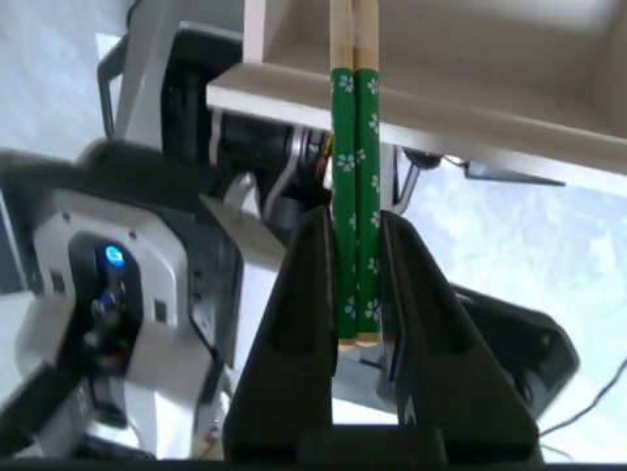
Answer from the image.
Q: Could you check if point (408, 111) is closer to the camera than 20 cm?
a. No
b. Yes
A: a.
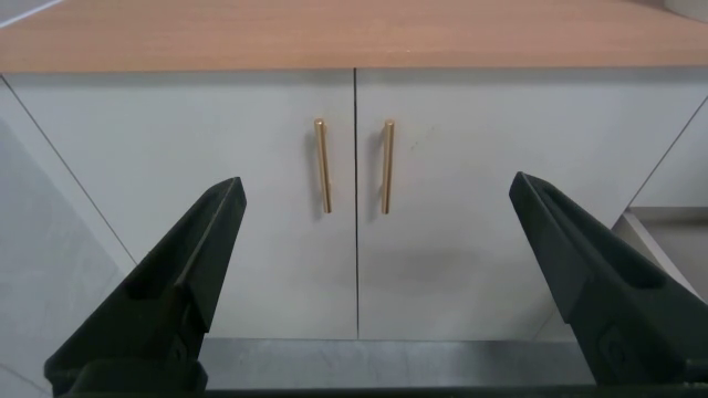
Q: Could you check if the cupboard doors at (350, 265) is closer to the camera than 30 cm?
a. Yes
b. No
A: b.
